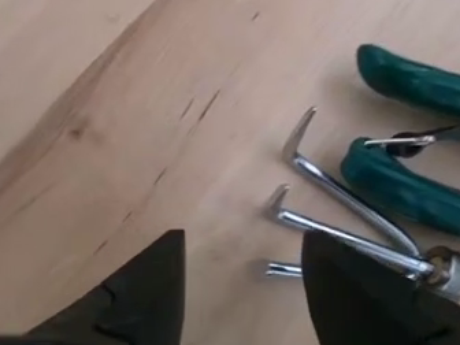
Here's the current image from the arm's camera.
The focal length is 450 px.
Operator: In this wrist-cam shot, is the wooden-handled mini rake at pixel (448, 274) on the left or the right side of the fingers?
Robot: Right
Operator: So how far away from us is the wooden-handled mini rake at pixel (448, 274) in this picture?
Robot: Roughly 12.8 centimeters
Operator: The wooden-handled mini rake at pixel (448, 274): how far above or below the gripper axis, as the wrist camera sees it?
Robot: Down: 1.5 centimeters
